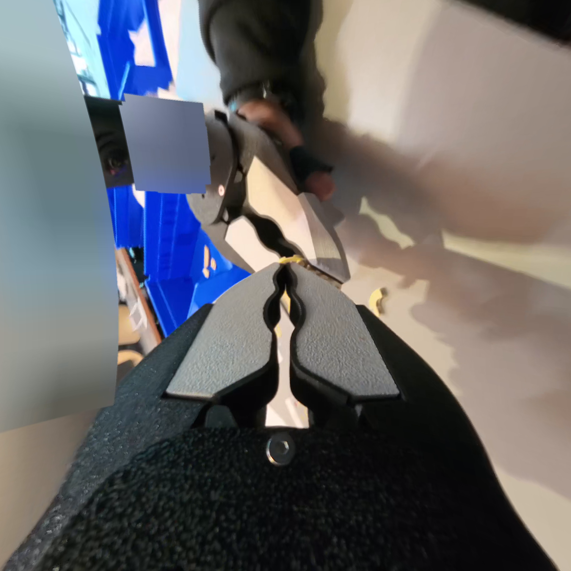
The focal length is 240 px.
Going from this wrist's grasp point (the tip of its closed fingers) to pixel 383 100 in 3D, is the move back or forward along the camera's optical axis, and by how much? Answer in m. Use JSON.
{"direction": "forward", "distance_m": 0.045}

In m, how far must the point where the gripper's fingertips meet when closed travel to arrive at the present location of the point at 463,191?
0.134

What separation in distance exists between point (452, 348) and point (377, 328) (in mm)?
149

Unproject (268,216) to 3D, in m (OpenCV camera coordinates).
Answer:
(-0.010, -0.043, 0.150)

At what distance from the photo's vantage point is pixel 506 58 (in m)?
0.135

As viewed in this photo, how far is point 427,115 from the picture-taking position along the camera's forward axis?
16.9 cm

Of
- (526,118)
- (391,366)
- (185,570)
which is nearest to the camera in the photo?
(185,570)

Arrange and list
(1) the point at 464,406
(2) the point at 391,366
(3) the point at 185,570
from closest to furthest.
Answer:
1. (3) the point at 185,570
2. (2) the point at 391,366
3. (1) the point at 464,406

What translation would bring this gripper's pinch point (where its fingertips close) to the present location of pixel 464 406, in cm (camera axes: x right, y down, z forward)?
(14.3, 10.7, 4.7)

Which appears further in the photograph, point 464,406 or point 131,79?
point 131,79

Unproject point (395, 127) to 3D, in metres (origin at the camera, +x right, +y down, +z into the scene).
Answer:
(0.085, -0.123, 0.186)

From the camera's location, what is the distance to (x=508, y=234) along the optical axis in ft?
0.494

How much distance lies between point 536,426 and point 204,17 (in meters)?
0.393

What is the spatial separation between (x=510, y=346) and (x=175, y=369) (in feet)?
0.676

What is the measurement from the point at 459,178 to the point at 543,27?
0.246ft

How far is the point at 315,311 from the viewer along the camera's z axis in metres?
0.091

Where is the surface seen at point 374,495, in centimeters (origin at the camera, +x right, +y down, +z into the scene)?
(1.6, 3.8, 4.3)

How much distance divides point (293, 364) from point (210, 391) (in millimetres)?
24

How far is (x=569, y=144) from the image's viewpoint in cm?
12.5

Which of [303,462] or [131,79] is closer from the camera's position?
[303,462]

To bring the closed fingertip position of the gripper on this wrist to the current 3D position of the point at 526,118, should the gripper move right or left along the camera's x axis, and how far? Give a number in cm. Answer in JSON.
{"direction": "right", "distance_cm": 13.6}

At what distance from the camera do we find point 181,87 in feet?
1.407

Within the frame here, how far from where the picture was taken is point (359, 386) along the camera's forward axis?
2.56 inches

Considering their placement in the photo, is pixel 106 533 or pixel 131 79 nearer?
pixel 106 533

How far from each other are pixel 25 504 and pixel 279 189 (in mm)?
712

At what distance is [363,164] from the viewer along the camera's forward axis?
0.211m

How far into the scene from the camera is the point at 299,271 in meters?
0.116
